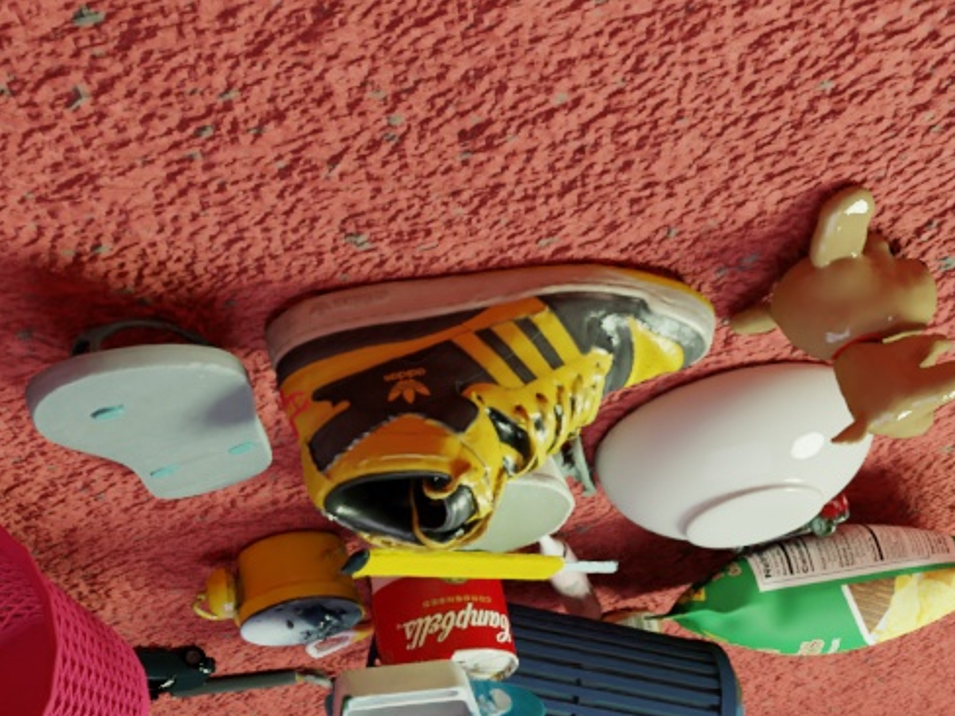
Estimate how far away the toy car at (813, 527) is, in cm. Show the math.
Edge pixels: (739, 554), (848, 498)
Physical size across the view ~ 8.4 cm
Apparent size = sqrt((848 - 739)**2 + (554 - 498)**2) = 123 px
Focal length ~ 1800 px
Depth = focal length * physical size / apparent size = 1800 * 8.4 / 123 = 122.9 cm
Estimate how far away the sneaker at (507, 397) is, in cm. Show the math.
Edge pixels: (274, 377), (716, 326)
Physical size across the view ~ 22.5 cm
Apparent size = sqrt((716 - 274)**2 + (377 - 326)**2) = 445 px
Depth = focal length * physical size / apparent size = 1800 * 22.5 / 445 = 91.0 cm
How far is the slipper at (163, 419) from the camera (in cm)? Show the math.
Edge pixels: (58, 361), (265, 469)
Physical size across the view ~ 11.9 cm
Apparent size = sqrt((265 - 58)**2 + (469 - 361)**2) = 233 px
Depth = focal length * physical size / apparent size = 1800 * 11.9 / 233 = 91.9 cm
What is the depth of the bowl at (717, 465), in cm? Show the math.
Edge pixels: (615, 507), (849, 409)
Physical size across the view ~ 15.8 cm
Apparent size = sqrt((849 - 615)**2 + (507 - 409)**2) = 254 px
Depth = focal length * physical size / apparent size = 1800 * 15.8 / 254 = 112.0 cm
